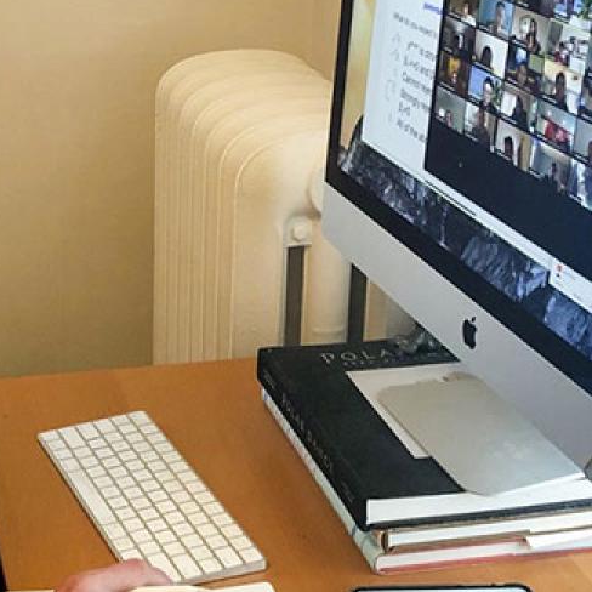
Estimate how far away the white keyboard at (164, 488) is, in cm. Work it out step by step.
Edges: (37, 435), (266, 567)
True size ≈ 22.5 cm
Size in pixels = √((266 - 37)² + (567 - 435)²) = 264 px
Focal length ≈ 1400 px
Distance from the camera = focal length · true size / size in pixels = 1400 · 22.5 / 264 = 119.3 cm
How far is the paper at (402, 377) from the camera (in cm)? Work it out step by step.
Edges: (347, 373), (464, 373)
True size ≈ 10.8 cm
Size in pixels = 464 - 347 = 117 px
Distance from the camera = focal length · true size / size in pixels = 1400 · 10.8 / 117 = 129.2 cm
